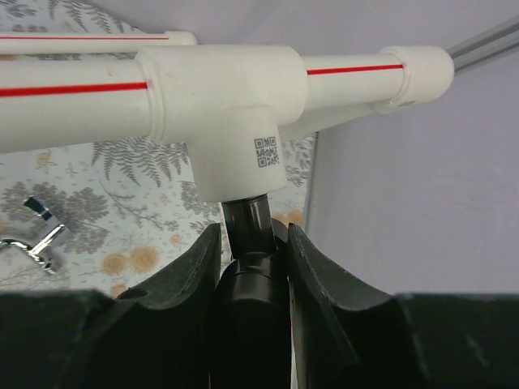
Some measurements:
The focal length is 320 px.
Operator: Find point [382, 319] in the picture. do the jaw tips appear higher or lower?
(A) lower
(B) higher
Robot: (B) higher
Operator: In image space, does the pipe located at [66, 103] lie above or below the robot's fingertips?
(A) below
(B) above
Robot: (B) above
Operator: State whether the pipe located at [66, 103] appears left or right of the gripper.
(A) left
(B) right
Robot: (A) left
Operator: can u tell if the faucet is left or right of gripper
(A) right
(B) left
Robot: (B) left
